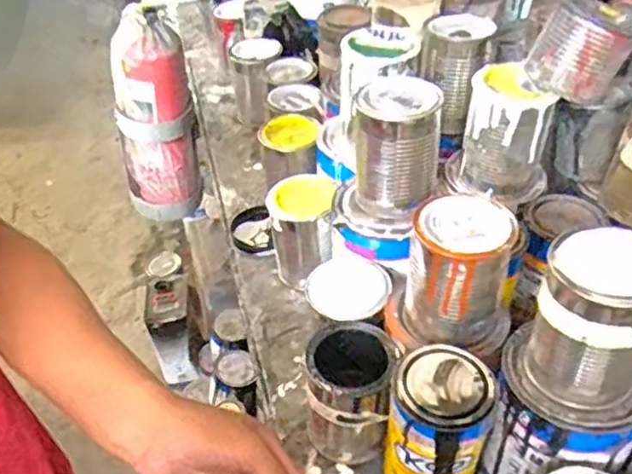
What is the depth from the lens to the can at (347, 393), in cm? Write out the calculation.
Edges: (360, 321), (330, 461)
Physical size parallel to the image plane: about 12.0 cm
Size in pixels = sqrt((360 - 330)^2 + (461 - 321)^2) = 143 px
Focal length: about 670 px
Depth = focal length * physical size / size in pixels = 670 * 12.0 / 143 = 56.2 cm
